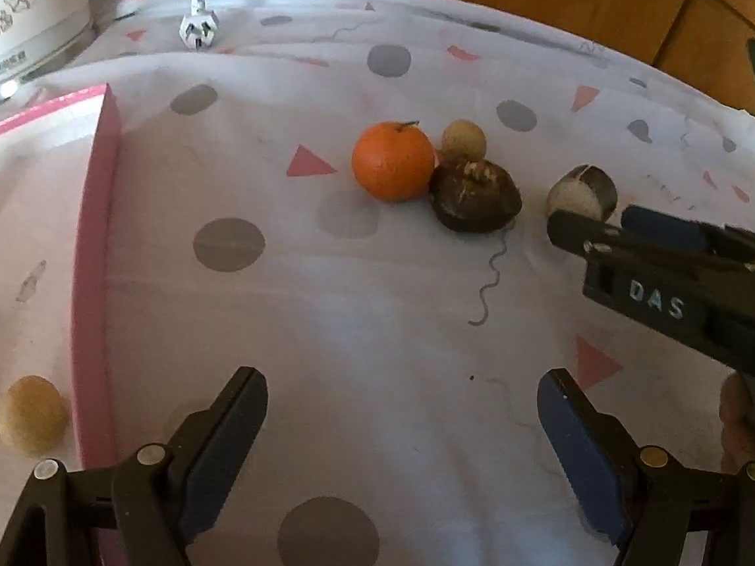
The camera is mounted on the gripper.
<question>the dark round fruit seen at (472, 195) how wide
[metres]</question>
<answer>0.043 metres</answer>
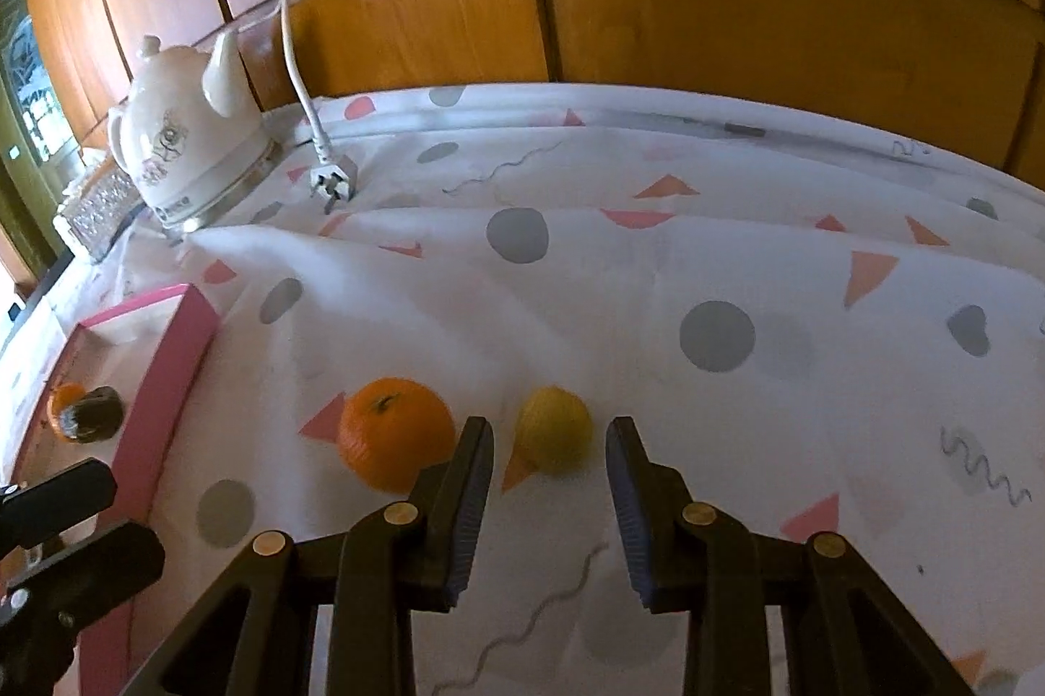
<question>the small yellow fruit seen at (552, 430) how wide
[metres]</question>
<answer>0.025 metres</answer>
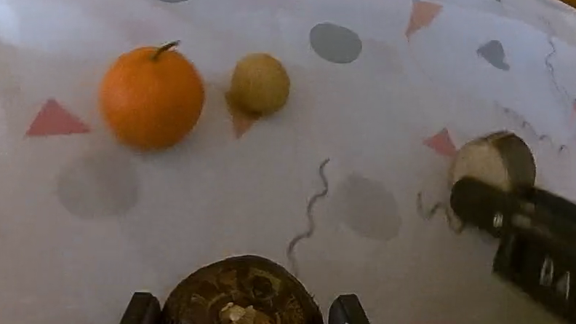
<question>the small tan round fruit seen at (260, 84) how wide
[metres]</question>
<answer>0.024 metres</answer>
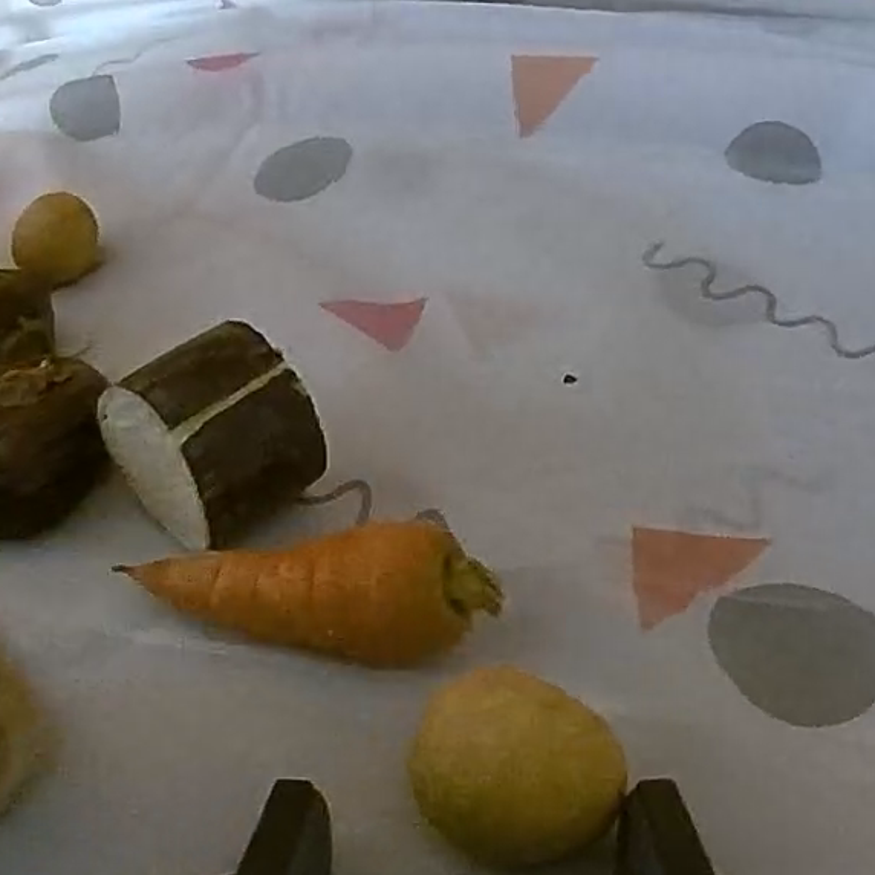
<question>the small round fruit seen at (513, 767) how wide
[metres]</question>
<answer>0.027 metres</answer>
